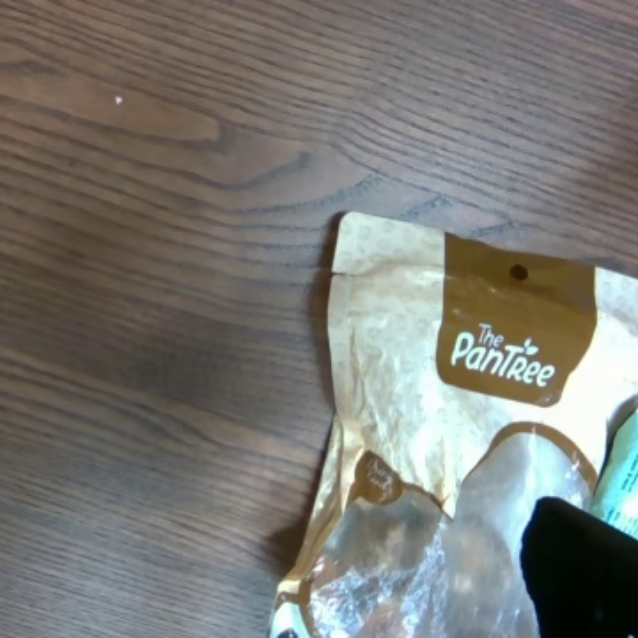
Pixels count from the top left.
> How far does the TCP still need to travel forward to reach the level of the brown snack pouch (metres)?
Approx. 0.130 m.
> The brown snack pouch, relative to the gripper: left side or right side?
From what I can see, right.
